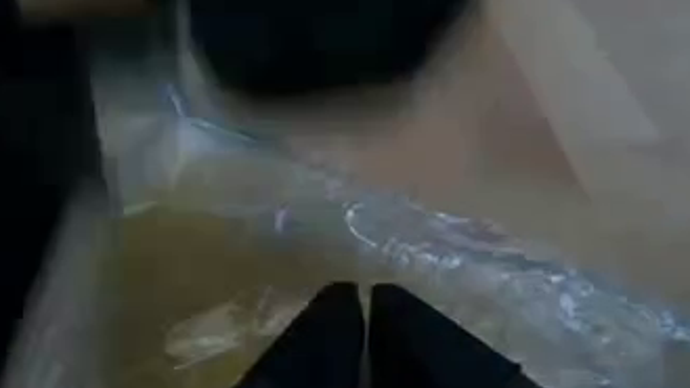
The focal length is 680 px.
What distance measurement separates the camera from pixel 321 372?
0.239ft

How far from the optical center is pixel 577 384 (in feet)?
0.620

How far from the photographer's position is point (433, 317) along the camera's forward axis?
0.091 m

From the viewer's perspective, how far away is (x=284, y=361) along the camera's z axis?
0.075m

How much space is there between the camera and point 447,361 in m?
0.077

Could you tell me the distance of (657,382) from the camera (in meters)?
0.191

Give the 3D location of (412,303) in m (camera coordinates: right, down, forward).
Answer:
(0.009, 0.015, 0.097)

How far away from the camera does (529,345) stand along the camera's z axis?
19.6 centimetres

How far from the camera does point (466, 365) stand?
0.249 feet

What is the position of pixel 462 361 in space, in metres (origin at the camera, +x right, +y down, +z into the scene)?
(0.013, 0.019, 0.077)

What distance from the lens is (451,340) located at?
8.4 cm
